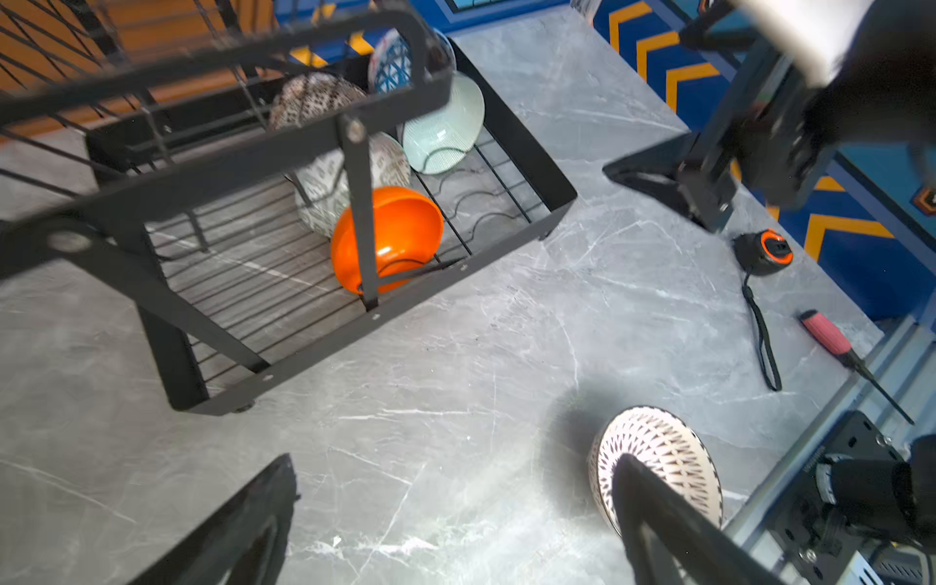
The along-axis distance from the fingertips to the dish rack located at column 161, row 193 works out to 5.5cm.
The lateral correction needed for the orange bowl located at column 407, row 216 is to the left.
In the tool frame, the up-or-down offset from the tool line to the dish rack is 6.4cm up.
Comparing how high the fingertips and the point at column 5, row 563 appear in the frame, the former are higher.
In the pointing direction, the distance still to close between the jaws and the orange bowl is 24.9cm.
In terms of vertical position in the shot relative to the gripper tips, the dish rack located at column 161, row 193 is further up.
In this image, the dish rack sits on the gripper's left.
